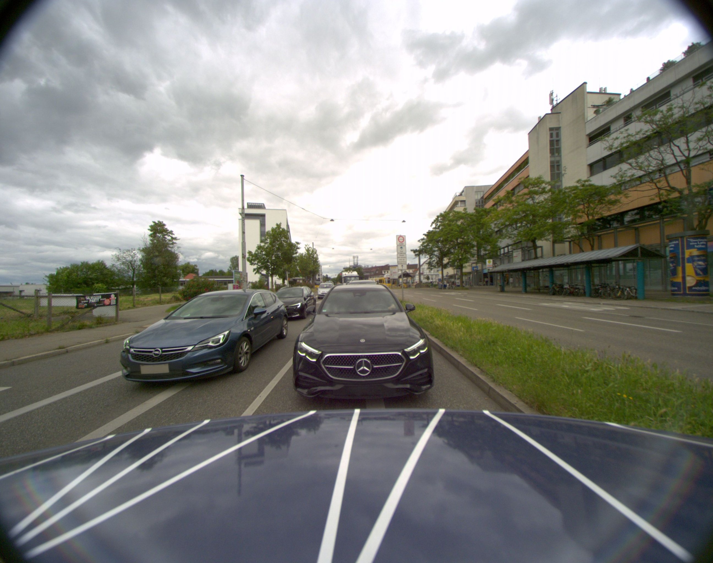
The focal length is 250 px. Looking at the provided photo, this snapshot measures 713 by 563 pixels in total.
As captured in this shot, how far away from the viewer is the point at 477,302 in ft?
62.2

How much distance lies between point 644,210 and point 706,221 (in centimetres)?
972

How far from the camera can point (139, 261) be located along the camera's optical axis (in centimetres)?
4734

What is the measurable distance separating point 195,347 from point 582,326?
12.1m

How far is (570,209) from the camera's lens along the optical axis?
825 inches

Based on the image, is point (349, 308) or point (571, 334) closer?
point (349, 308)

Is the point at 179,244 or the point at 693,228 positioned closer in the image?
the point at 693,228

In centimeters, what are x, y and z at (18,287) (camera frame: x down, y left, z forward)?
(52, 5429, 4001)

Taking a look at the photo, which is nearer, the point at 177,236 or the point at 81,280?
the point at 81,280

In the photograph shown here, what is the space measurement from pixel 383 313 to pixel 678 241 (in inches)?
849

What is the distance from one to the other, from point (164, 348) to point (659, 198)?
30484 mm

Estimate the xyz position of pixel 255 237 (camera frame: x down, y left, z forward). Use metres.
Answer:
(-13.70, 30.26, 74.05)

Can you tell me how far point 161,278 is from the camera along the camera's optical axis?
154 feet

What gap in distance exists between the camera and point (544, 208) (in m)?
27.5

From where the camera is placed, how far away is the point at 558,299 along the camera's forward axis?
19956 mm

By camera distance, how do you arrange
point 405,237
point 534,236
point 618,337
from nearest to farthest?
point 618,337 → point 405,237 → point 534,236

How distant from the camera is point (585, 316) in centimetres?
1218

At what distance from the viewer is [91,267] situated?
124 ft

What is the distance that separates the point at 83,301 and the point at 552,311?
70.0 ft

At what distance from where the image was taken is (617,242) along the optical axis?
2405 cm

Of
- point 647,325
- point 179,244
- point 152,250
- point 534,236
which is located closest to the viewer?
point 647,325

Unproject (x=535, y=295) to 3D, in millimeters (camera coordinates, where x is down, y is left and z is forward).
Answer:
(1041, -17070, 24100)

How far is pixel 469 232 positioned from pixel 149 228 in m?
59.6
